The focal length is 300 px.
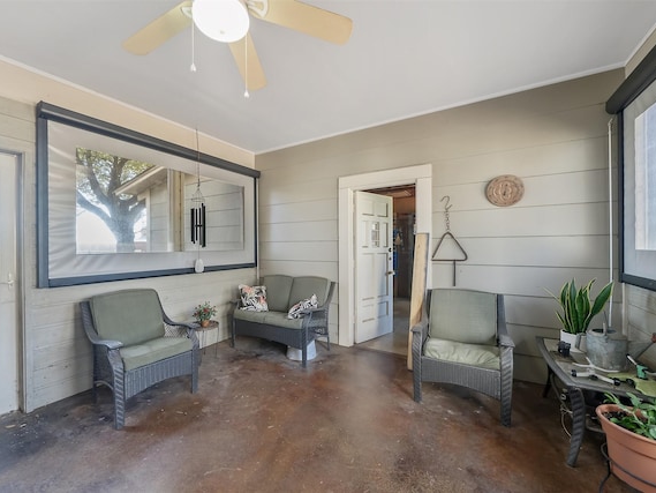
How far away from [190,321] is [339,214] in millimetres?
2216

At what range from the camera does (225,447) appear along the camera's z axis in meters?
1.93

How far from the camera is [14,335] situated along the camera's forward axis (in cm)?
225

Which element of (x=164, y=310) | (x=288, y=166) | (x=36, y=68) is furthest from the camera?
(x=288, y=166)

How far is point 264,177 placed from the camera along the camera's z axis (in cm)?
445

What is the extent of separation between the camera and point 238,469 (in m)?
1.75

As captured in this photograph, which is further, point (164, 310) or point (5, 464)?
point (164, 310)

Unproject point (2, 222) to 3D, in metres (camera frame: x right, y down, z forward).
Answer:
(-2.49, -0.19, 2.18)

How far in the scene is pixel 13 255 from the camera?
223cm

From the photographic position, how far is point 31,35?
192 cm

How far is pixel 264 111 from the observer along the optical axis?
316cm

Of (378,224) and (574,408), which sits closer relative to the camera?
(574,408)

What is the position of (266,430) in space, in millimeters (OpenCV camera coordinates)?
(-442, 1305, 2134)

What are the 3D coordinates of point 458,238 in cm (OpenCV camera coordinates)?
(131, -8, 316)

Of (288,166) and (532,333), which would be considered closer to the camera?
(532,333)

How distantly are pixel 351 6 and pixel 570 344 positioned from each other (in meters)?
2.69

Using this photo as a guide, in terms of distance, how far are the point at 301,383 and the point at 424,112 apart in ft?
10.0

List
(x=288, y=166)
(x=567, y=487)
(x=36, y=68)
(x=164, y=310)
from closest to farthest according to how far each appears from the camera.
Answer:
1. (x=567, y=487)
2. (x=36, y=68)
3. (x=164, y=310)
4. (x=288, y=166)

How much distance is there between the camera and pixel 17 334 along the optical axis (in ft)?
7.42

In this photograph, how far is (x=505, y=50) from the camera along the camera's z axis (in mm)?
2287

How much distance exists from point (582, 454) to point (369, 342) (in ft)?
7.58

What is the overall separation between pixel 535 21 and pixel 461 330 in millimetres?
2352

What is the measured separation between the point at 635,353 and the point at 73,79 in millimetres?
4547
